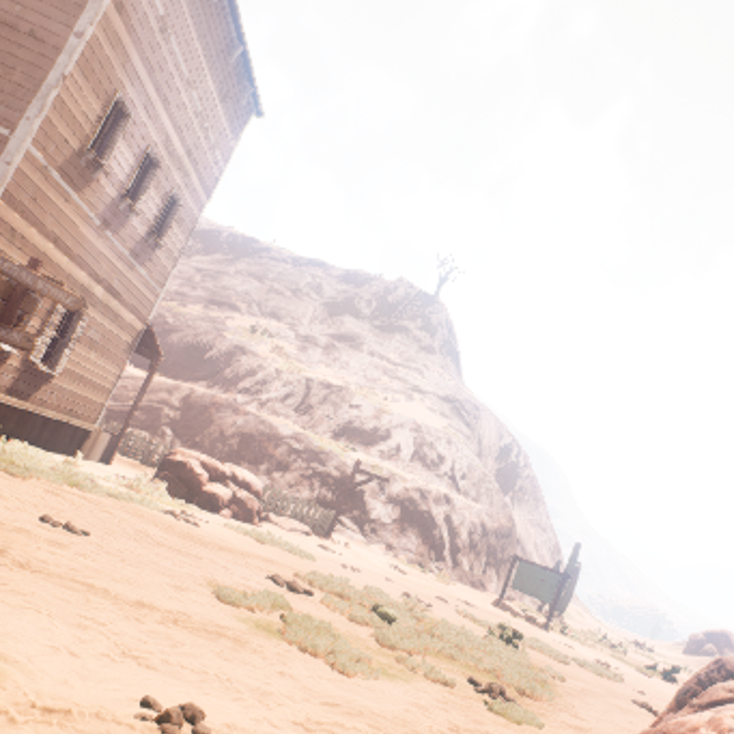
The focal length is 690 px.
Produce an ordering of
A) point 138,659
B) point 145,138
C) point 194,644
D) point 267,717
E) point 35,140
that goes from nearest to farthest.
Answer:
point 267,717 < point 138,659 < point 194,644 < point 35,140 < point 145,138

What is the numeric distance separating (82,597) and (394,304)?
53293 mm

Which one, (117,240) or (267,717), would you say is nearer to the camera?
(267,717)

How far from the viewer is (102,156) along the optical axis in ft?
49.9

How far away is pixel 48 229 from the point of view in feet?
46.9

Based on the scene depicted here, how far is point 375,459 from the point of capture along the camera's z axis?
3250cm

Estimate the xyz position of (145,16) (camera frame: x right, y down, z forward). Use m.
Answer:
(-3.99, -6.52, 14.64)

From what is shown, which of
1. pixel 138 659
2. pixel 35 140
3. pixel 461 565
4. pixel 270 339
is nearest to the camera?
pixel 138 659

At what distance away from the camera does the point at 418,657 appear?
363 inches

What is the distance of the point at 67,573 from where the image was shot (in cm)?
701

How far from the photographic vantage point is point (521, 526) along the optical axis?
49452 mm

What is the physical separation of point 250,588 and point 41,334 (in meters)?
8.23

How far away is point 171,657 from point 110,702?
1.19 metres

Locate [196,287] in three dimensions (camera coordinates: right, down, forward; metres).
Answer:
(-11.14, -5.12, 50.70)

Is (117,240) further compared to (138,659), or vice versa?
(117,240)

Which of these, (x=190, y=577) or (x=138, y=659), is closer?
(x=138, y=659)

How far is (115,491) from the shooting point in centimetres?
1442

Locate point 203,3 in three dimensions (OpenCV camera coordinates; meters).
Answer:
(-3.31, -7.72, 16.50)

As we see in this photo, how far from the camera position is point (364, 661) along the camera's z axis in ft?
24.1

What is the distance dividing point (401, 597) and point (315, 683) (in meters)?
9.44

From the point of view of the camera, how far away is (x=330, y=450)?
30.3 meters

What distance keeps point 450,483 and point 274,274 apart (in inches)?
1157

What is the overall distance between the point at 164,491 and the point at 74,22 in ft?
32.7
